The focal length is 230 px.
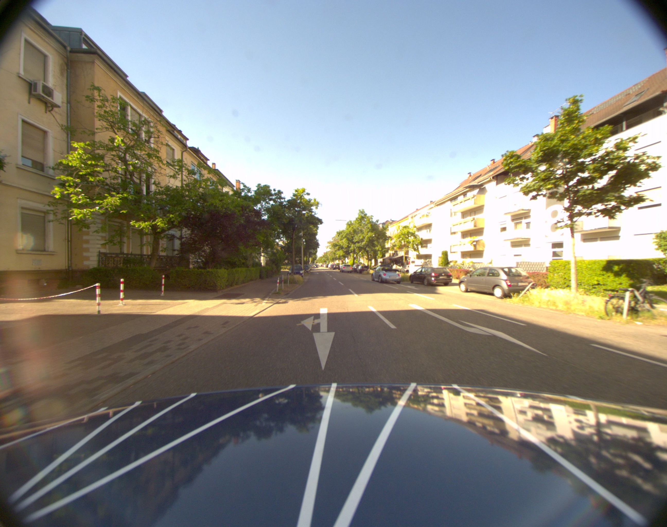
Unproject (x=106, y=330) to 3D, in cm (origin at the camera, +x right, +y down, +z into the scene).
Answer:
(-580, 163, 595)

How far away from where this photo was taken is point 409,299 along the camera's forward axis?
36.4 feet

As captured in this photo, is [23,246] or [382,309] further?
[23,246]

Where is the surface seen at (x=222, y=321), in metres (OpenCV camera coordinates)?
(-3.42, 1.69, 7.13)

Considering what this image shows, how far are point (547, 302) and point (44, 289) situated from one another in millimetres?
21431

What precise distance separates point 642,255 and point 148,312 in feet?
88.2

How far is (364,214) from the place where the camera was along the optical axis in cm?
3781

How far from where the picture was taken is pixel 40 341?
511cm

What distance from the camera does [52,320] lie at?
6.69 metres

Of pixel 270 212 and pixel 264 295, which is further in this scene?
pixel 270 212

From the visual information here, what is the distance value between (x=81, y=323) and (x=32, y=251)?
810 cm

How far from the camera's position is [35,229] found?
10.6 metres

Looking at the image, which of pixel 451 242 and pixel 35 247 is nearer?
pixel 35 247

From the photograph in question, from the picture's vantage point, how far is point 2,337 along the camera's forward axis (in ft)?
17.4

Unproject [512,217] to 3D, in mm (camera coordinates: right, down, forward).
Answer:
(18650, -5154, 24605)

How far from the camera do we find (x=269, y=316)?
8074 millimetres

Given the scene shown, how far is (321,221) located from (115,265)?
14.9 m

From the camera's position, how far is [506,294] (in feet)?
34.4

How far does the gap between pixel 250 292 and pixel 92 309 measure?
640cm

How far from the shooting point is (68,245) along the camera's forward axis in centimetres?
1180

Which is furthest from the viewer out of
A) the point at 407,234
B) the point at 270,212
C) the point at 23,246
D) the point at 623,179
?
the point at 407,234

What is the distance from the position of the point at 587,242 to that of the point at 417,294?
630 inches

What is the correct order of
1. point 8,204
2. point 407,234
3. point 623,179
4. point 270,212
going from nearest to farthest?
point 623,179 < point 8,204 < point 270,212 < point 407,234
